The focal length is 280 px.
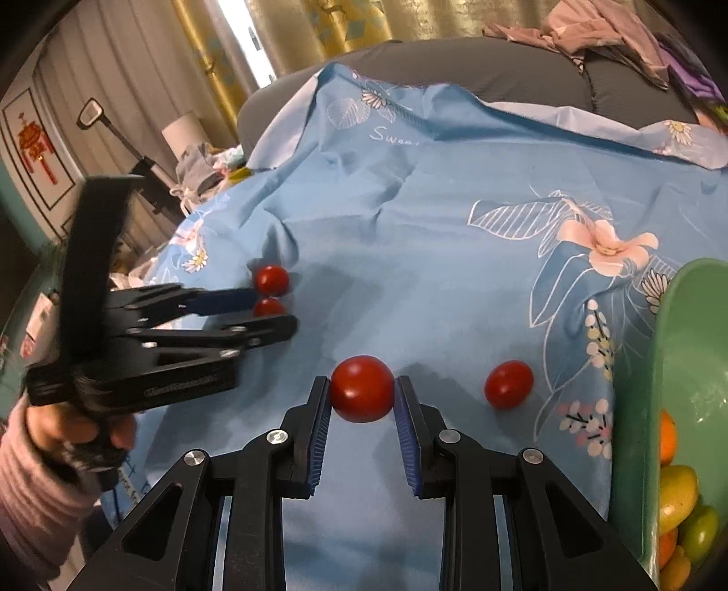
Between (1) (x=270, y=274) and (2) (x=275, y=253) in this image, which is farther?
(2) (x=275, y=253)

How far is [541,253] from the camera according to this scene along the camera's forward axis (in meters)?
0.19

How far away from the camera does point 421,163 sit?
343 mm

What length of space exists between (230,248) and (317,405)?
26.8 cm

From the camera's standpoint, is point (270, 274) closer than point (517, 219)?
No

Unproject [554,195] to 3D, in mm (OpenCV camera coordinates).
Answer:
(207, -126, 231)

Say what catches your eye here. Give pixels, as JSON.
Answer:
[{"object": "green bowl", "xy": [673, 345]}]

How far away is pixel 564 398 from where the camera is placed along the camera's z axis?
12.0cm

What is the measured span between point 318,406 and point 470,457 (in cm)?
5.4

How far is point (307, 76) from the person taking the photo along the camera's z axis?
16.42 inches

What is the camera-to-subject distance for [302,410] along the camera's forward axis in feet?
0.30

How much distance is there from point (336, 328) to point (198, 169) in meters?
0.66

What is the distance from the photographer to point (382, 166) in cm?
31.5

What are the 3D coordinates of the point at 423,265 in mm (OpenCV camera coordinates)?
(50, -38, 224)

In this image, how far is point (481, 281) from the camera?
0.20 metres

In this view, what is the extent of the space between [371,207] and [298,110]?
14.87 inches

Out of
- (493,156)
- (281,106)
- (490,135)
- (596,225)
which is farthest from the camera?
(281,106)

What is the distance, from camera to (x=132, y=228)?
153.9cm
